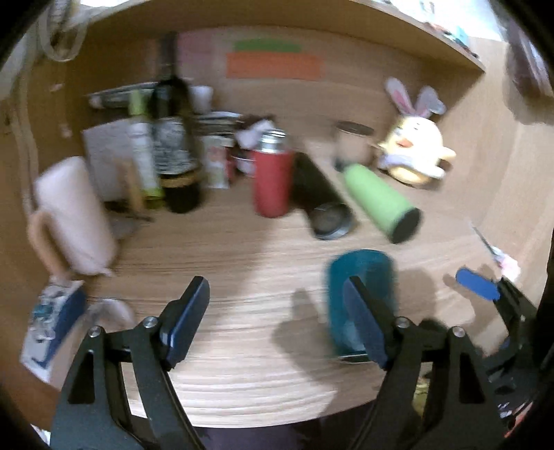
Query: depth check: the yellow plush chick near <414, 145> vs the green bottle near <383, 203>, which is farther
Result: the yellow plush chick
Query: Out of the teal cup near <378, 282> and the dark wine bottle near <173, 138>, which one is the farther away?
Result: the dark wine bottle
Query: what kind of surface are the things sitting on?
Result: a light wood-look tabletop
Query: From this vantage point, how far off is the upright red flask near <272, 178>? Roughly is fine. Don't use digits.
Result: two hundred eighty-nine millimetres
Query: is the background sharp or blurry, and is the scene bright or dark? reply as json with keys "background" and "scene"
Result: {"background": "blurry", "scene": "bright"}
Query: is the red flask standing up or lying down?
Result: standing up
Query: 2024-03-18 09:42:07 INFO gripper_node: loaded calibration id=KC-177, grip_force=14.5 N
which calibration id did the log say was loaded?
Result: KC-177
